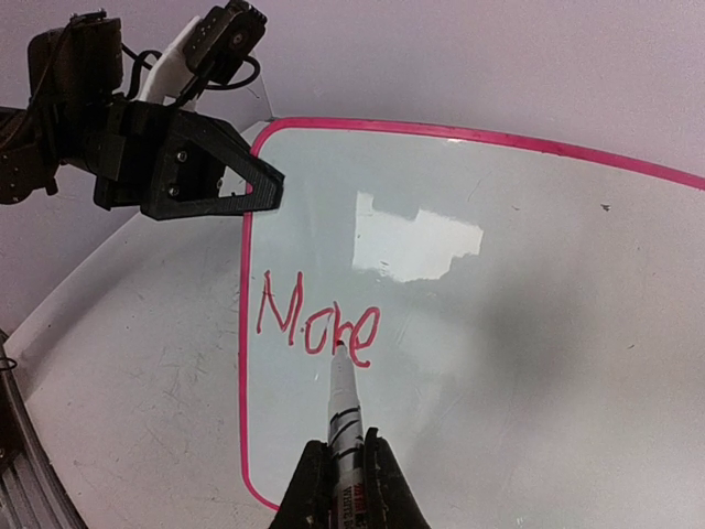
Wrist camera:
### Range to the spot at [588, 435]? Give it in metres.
The depth is 0.158 m.

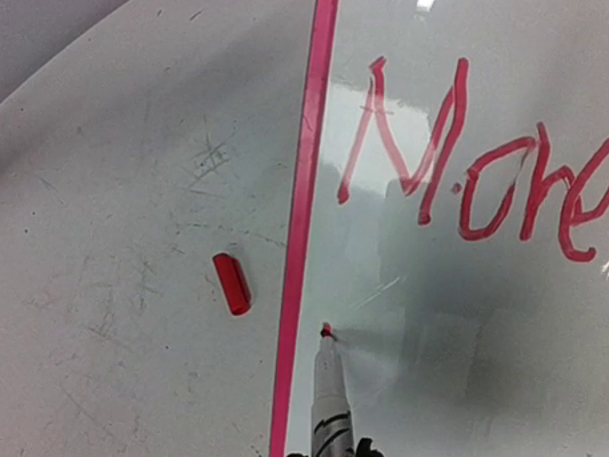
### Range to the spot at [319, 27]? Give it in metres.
The depth is 0.114 m.

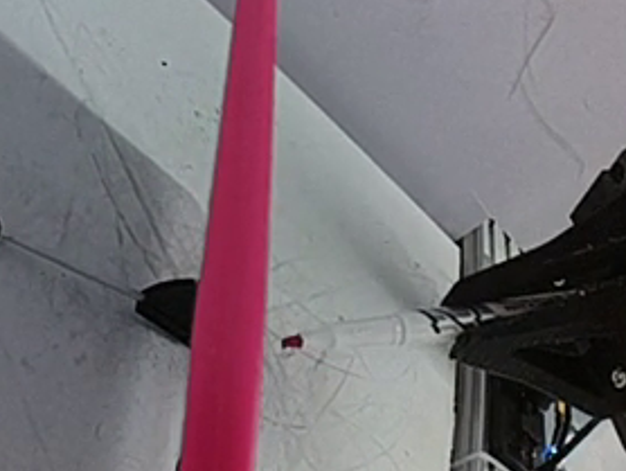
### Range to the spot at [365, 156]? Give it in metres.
The depth is 0.729 m.

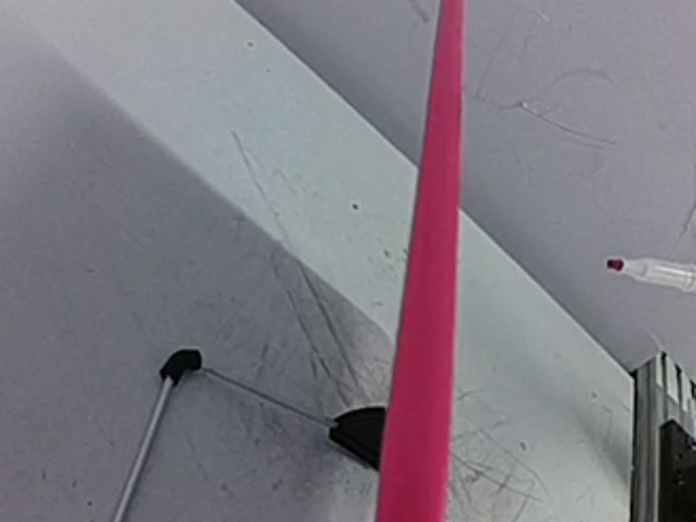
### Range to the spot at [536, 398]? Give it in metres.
The depth is 0.571 m.

